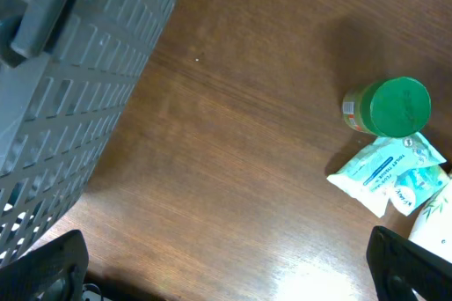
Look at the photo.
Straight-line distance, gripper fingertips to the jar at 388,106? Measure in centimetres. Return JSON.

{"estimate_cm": 28.0}

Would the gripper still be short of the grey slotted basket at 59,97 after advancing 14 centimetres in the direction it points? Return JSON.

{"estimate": false}

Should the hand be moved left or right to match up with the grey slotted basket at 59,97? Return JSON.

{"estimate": "left"}

